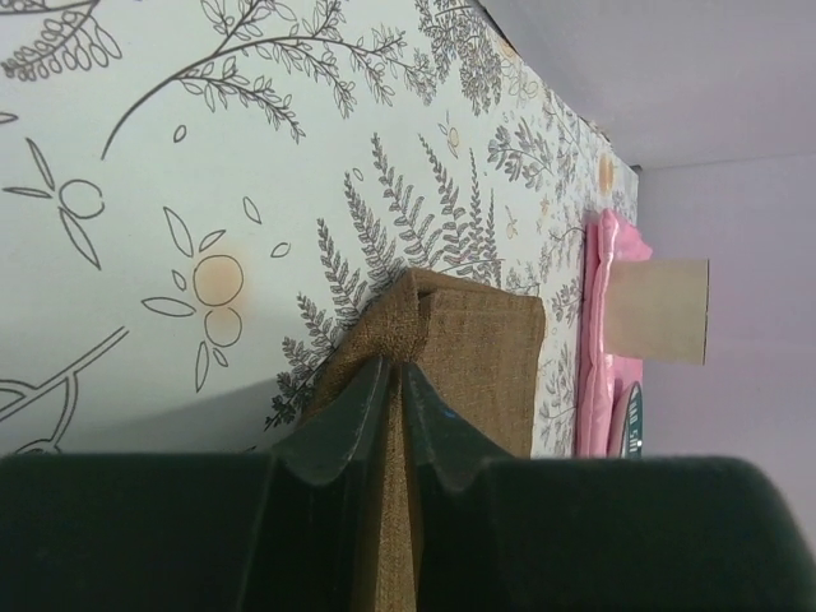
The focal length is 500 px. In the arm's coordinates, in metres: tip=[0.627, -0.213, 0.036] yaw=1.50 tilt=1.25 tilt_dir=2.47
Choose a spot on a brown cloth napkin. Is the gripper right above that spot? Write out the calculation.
Brown cloth napkin: pixel (472, 334)
Going straight down, the gripper lands at: (393, 371)
Error right in the image ≈ 0.070 m
Error up in the image ≈ 0.009 m
Image right, in the arm's axes = (cos(yaw), sin(yaw)) = (cos(1.50), sin(1.50)) = (0.071, 0.997)
Image up, in the arm's axes = (-sin(yaw), cos(yaw)) = (-0.997, 0.071)
Move = error right · image right + error up · image up = 0.070 · (0.071, 0.997) + 0.009 · (-0.997, 0.071) = (-0.004, 0.070) m
Goal = tip + move = (0.627, -0.213) + (-0.004, 0.070) = (0.623, -0.143) m
Distance to move = √((-0.004)² + 0.070²) = 0.070 m
Lined up (within 0.02 m)? 0.070 ≥ 0.02, so no
